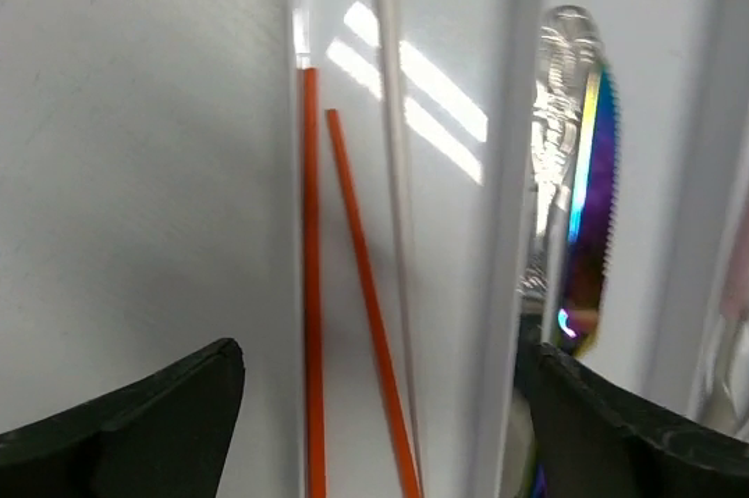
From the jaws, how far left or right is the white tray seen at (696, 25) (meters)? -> 0.121 m right
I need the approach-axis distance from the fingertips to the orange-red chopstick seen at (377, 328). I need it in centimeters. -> About 5.5 cm
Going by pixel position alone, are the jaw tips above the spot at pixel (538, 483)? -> Yes
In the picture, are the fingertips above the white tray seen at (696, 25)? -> No
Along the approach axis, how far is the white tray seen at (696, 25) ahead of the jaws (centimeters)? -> About 13.8 cm
